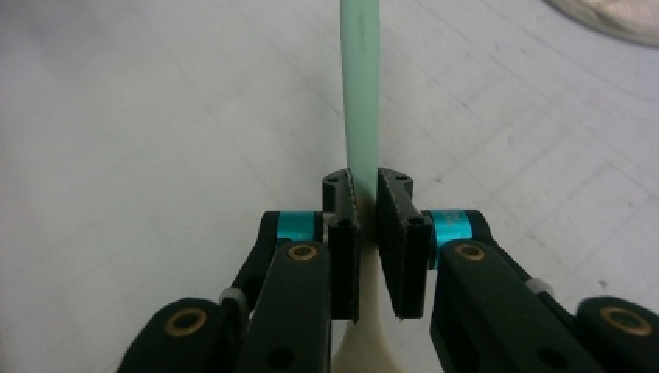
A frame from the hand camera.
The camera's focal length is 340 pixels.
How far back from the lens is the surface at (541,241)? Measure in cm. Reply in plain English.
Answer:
The estimated depth of the surface at (541,241) from the camera is 12.8 cm.
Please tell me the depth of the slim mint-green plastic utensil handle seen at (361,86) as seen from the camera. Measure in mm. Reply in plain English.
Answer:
The distance from the camera to the slim mint-green plastic utensil handle seen at (361,86) is 96 mm.
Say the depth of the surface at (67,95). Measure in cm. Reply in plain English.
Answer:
From the lens, the surface at (67,95) is about 17.9 cm away.
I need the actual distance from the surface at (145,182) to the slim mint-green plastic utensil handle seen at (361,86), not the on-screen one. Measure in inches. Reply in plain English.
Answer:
The distance separating the surface at (145,182) and the slim mint-green plastic utensil handle seen at (361,86) is roughly 4.4 in.
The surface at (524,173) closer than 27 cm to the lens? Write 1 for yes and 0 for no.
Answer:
1
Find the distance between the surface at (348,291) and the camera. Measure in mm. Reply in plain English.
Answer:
The z-distance from the camera to the surface at (348,291) is 77 mm.
